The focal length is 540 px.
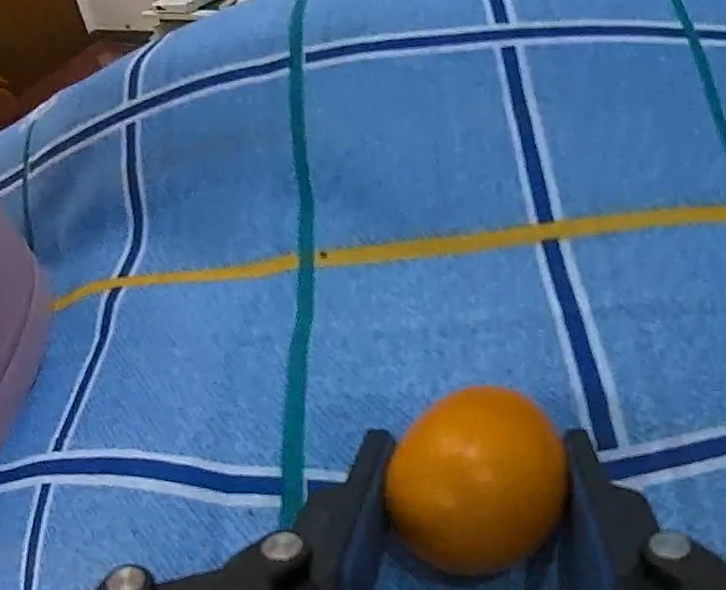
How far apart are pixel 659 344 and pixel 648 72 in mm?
108

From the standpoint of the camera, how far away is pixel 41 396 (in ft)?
0.548

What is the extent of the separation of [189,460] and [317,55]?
0.486 feet

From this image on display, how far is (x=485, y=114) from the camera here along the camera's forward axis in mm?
176

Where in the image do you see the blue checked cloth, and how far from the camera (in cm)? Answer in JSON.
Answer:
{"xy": [576, 135], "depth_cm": 16.8}

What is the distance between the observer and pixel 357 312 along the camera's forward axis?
0.160m

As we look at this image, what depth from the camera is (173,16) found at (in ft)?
5.922

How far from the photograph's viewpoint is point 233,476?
128mm

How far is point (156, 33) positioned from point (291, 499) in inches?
95.99

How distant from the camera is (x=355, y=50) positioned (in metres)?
0.188

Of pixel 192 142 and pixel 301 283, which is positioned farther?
pixel 192 142

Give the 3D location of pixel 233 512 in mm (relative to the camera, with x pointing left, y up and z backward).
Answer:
(34, -52, -121)

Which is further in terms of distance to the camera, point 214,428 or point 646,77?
point 646,77

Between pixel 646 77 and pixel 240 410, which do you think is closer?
pixel 240 410

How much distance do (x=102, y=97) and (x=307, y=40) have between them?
0.102 meters

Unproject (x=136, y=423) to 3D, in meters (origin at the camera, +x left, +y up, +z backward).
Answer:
(0.067, -0.036, -0.142)

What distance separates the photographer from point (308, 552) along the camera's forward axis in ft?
0.257

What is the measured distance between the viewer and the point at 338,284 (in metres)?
0.169
